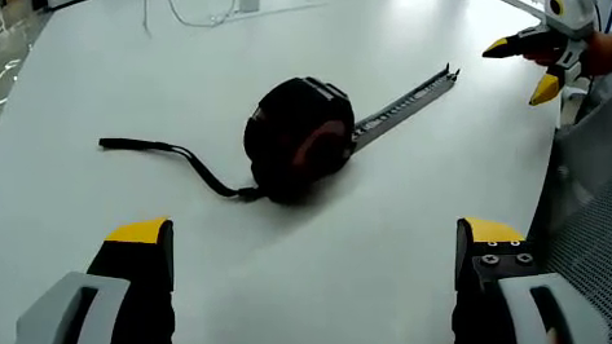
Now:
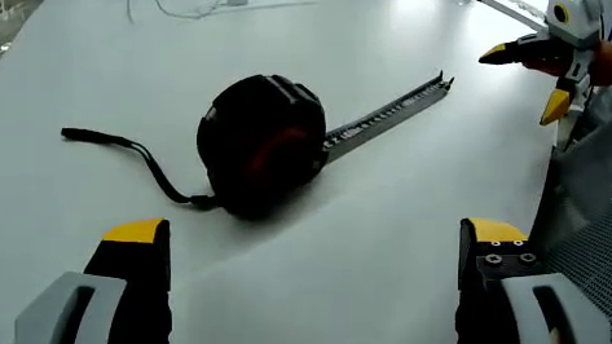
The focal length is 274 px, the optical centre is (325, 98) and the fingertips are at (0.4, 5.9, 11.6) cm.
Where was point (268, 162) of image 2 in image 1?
[308, 153]
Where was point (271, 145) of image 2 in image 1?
[312, 138]
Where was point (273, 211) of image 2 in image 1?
[307, 199]
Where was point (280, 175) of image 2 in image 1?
[317, 164]
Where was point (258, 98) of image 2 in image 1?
[299, 98]
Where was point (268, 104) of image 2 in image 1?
[309, 102]
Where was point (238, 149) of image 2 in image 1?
[286, 142]
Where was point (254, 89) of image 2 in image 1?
[295, 91]
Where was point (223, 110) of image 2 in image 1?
[269, 110]
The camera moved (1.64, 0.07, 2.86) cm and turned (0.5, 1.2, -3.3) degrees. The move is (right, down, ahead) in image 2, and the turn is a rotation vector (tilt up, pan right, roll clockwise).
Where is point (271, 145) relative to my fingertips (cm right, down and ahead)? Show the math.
In image 1: (312, 138)
Lens distortion: small
With the camera's turn undone = (312, 138) rotated by (-0.5, -1.2, 3.3) degrees = (304, 140)
Disparity in x = 304 - 271 = 33 px
Pixels from centre = 304 - 325 = -21 px
Depth = (focal length * move right - pixels from centre * move ahead) / disparity = (274 * 1.64 - (-21) * 2.86) / 33 = (449.36 - (-60.06)) / 33 = 509.42 / 33 = 15.4 cm
Right of the camera = (x - centre x) * depth / focal length = (271 - 325) * 15.4 / 274 = -3.0 cm
Down from the camera = (y - centre y) * depth / focal length = (145 - 98) * 15.4 / 274 = 2.6 cm
Offset = (right, down, depth) - fingertips = (-3.0, 2.6, 15.4) - (0.4, 5.9, 11.6) = (-3.4, -3.3, 3.8) cm
Is that point where the fingertips would close? no
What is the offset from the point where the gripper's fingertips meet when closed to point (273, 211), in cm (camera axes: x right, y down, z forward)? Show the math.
In image 1: (307, 199)
Lens distortion: too large to triangulate
Depth: about 18.2 cm
Right of the camera: about -3.7 cm
Down from the camera: about 8.1 cm
Offset = (right, down, depth) - fingertips = (-3.7, 8.1, 18.2) - (0.4, 5.9, 11.6) = (-4.1, 2.2, 6.6) cm
Is that point where the fingertips would close? no
